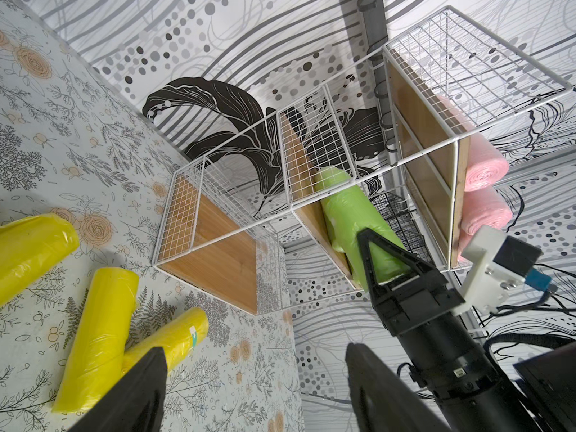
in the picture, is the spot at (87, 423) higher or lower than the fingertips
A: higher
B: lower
B: lower
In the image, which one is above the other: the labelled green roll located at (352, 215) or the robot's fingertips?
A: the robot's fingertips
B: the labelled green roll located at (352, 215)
B: the labelled green roll located at (352, 215)
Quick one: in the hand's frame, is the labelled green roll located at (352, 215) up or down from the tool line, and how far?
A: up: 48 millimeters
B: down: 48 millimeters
B: down: 48 millimeters
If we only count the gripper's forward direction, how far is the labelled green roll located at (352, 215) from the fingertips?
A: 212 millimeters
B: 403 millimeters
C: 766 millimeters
A: 212 millimeters
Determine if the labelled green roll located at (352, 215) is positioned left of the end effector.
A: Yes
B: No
B: No
